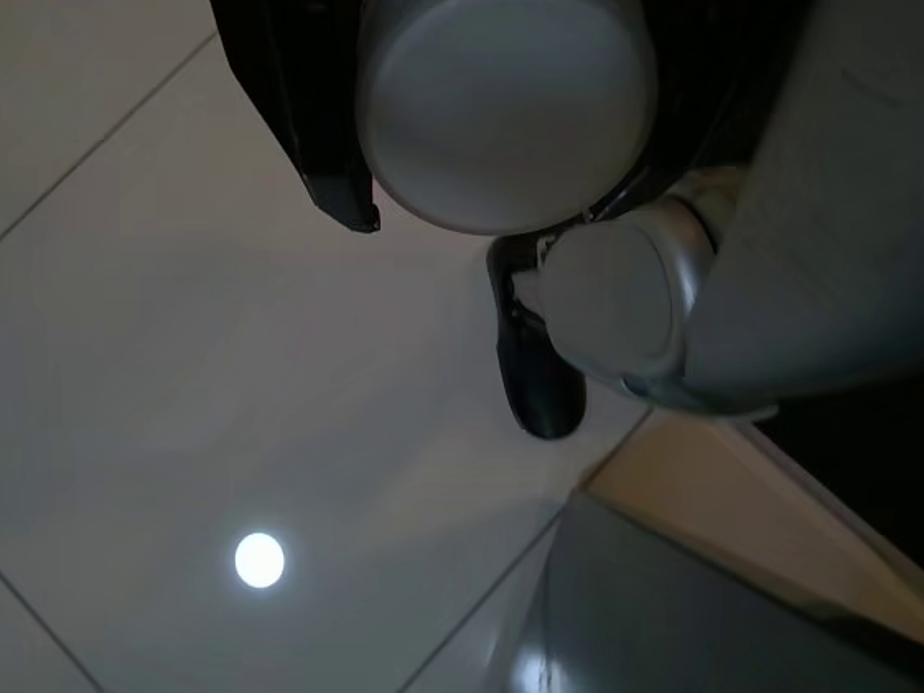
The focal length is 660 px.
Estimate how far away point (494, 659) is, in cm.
54.9
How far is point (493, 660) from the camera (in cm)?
55.0
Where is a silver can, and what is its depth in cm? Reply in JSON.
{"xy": [504, 66], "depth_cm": 7.6}
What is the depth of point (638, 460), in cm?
57.5
